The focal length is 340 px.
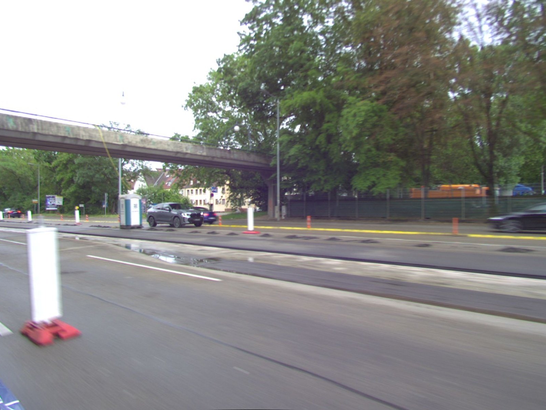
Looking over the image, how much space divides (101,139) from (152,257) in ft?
39.2

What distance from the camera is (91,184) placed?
195 feet

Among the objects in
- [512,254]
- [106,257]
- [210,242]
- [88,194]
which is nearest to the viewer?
[512,254]

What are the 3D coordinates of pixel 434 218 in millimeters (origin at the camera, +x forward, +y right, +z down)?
(24490, 11283, 947)

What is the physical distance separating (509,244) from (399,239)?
3.25 m

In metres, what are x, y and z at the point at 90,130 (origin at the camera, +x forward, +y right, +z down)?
(18.23, -10.04, -3.97)

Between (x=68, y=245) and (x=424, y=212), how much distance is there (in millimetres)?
22370

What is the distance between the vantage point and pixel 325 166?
2724cm

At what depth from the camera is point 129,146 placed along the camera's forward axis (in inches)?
789

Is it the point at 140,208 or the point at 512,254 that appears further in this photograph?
the point at 140,208

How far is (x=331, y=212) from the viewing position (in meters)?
29.5

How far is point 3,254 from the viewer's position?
11.1m

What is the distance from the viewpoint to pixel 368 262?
8.69 meters

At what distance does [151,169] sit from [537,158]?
7147 cm

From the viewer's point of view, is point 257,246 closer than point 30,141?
Yes

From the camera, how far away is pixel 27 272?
796 centimetres

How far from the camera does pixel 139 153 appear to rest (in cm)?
2103

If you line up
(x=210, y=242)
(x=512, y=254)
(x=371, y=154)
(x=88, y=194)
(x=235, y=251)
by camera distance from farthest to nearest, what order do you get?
(x=88, y=194) → (x=371, y=154) → (x=210, y=242) → (x=235, y=251) → (x=512, y=254)

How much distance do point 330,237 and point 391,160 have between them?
47.6 ft

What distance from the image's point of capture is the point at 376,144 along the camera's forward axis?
25549 mm

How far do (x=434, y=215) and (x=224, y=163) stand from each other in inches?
629

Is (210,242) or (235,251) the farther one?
(210,242)

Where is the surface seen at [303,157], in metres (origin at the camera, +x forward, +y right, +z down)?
(26.88, 2.40, -3.62)
